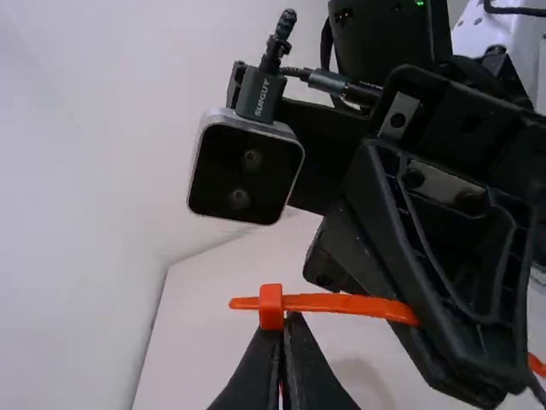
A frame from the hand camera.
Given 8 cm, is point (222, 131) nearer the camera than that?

No.

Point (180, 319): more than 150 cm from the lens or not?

No.

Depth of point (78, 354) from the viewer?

52.4 cm.

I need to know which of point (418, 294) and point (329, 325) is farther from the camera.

Point (329, 325).

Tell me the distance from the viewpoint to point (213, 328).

66.3 cm.

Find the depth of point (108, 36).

73.6 cm.

